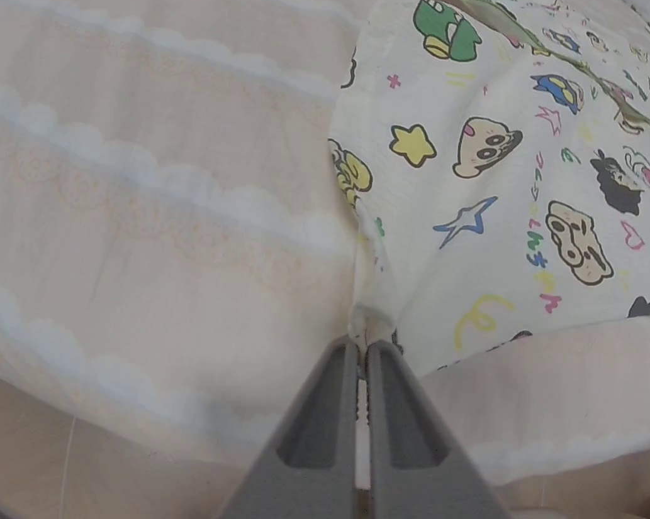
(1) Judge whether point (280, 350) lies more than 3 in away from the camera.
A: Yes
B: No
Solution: A
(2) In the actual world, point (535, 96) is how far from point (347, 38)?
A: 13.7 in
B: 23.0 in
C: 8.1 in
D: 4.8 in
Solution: D
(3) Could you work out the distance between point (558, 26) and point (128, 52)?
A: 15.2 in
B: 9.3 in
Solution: A
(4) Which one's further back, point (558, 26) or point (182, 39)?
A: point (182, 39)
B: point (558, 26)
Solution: B
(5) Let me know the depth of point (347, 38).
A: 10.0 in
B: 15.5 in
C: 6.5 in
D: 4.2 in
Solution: C
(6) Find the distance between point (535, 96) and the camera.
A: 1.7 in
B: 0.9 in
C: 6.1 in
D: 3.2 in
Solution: C
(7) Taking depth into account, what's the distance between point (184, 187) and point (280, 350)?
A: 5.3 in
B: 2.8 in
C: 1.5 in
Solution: B
